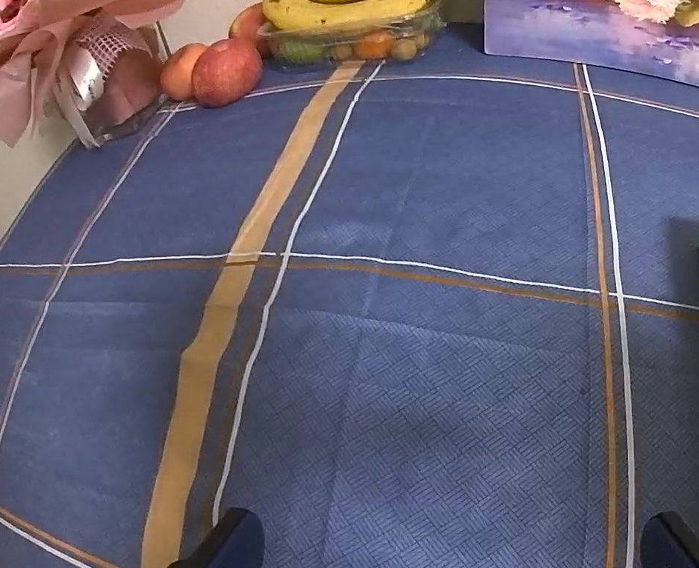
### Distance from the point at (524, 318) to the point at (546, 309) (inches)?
The point at (546, 309) and the point at (524, 318) are 0.5 in apart.

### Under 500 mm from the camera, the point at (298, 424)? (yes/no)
Yes.

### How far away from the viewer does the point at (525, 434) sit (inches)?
The distance between the lens and the point at (525, 434) is 7.5 in.

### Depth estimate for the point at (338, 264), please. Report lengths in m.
From the viewpoint of this photo, the point at (338, 264) is 0.279 m away.

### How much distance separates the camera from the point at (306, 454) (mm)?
Looking through the camera, the point at (306, 454) is about 212 mm away.

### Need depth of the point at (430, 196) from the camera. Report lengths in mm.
The point at (430, 196) appears at a camera distance of 297 mm.

